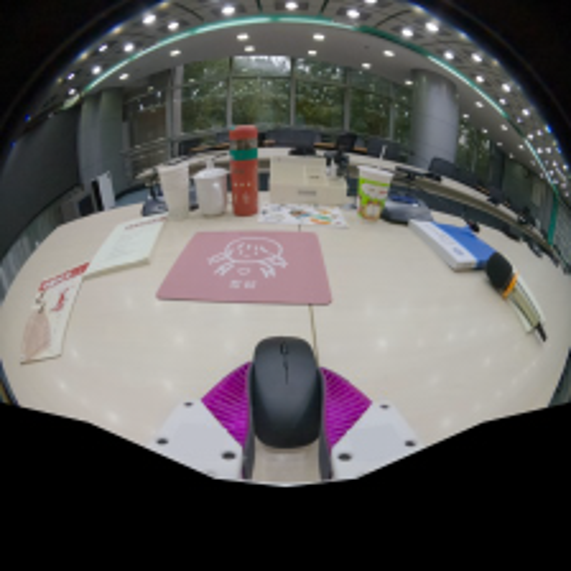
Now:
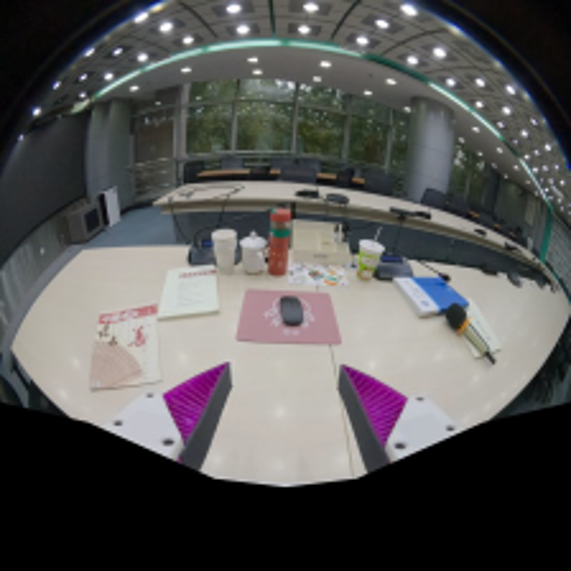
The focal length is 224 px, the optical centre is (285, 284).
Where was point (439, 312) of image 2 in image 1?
[477, 265]
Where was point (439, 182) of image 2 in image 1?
[446, 152]
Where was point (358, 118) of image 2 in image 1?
[358, 92]
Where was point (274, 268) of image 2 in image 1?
[239, 206]
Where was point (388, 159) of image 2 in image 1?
[392, 132]
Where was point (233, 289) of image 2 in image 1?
[179, 235]
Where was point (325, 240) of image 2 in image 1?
[313, 174]
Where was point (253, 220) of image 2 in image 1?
hidden
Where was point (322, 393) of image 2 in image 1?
hidden
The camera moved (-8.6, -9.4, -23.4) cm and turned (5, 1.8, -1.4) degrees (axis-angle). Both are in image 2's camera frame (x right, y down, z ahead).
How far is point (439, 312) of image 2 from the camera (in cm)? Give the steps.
In image 1: (477, 265)
Lens distortion: too large to triangulate
Depth ~ 62.6 cm
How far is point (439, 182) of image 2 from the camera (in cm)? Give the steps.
In image 1: (446, 152)
Lens distortion: too large to triangulate
Depth ~ 306.5 cm
